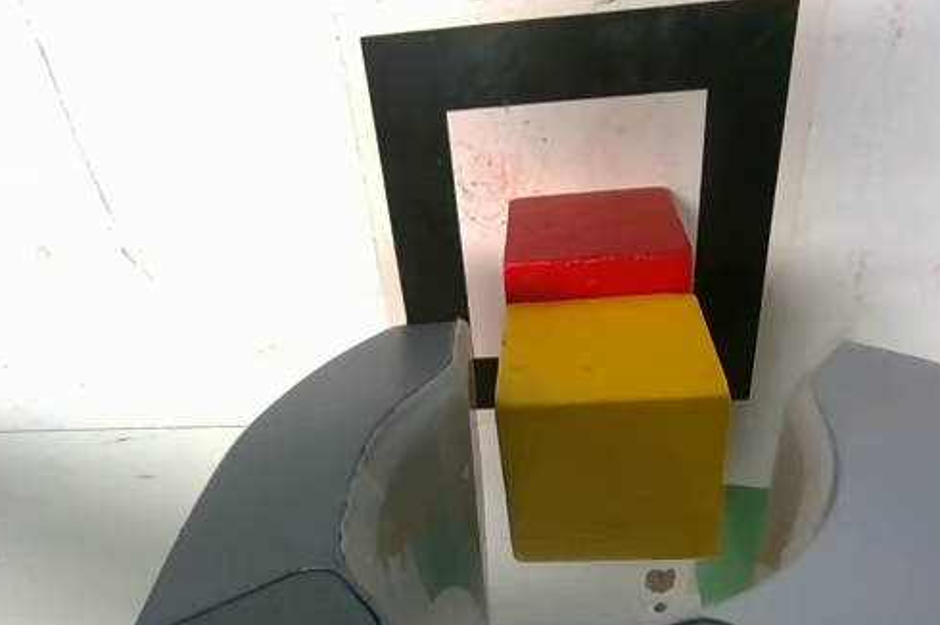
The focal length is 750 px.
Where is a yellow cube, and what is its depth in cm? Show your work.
Location: (611, 384)
Opposite edges: (499, 430), (728, 426)
Span in pixels = sqrt((728 - 499)**2 + (430 - 426)**2) = 229 px
Real span ~ 3.9 cm
Distance = focal length * real span / span in pixels = 750 * 3.9 / 229 = 12.8 cm
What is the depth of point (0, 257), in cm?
21.5
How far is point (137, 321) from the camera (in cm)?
22.4
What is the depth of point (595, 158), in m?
0.184
